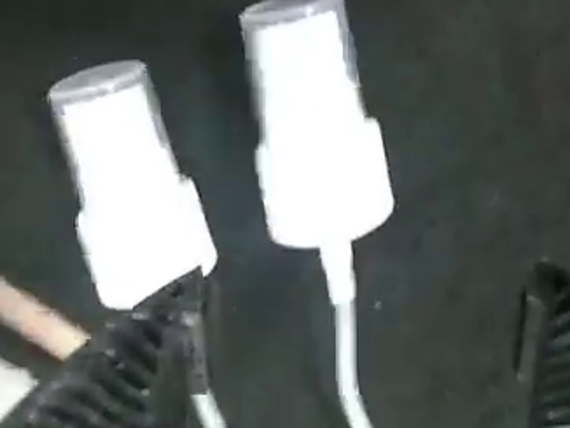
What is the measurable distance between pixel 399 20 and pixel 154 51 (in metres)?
0.047

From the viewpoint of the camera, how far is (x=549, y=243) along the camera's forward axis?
171mm

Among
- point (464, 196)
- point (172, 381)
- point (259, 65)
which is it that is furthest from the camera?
point (464, 196)

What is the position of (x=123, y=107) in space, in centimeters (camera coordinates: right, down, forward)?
(-2.8, -1.9, 13.9)

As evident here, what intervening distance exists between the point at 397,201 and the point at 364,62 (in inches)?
1.22

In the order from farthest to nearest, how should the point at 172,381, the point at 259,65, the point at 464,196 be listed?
1. the point at 464,196
2. the point at 259,65
3. the point at 172,381

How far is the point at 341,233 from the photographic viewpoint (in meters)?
0.150

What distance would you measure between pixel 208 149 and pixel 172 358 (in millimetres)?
57

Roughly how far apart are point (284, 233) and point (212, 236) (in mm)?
21

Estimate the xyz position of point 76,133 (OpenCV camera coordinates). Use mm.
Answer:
(-37, -14, 140)

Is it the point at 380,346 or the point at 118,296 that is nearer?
the point at 118,296

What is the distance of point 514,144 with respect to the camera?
16.1cm

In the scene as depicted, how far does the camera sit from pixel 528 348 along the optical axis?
11.0 cm

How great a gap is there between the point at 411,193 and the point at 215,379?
0.207 ft

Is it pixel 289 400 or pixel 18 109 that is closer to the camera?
pixel 18 109

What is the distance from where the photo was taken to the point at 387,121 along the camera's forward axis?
0.158 meters

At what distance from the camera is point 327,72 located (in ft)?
0.454

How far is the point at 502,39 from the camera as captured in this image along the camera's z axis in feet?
0.495

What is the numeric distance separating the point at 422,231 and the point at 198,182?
0.049 meters

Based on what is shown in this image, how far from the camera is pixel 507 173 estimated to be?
6.43 inches

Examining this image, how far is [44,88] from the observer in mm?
153

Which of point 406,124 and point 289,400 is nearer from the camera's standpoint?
point 406,124

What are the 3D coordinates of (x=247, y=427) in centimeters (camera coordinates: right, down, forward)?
(-0.9, 5.1, 19.0)
